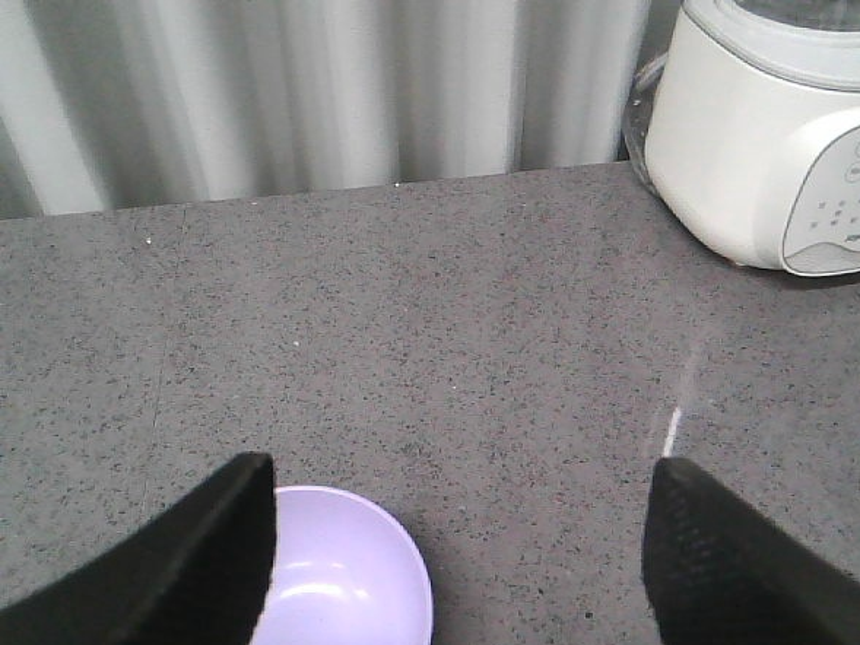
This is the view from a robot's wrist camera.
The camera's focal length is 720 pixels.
Which is closer to the gripper's fingertips, the bowl @ 342,634 or the white appliance @ 790,137? Tell me briefly. -> The bowl is closer.
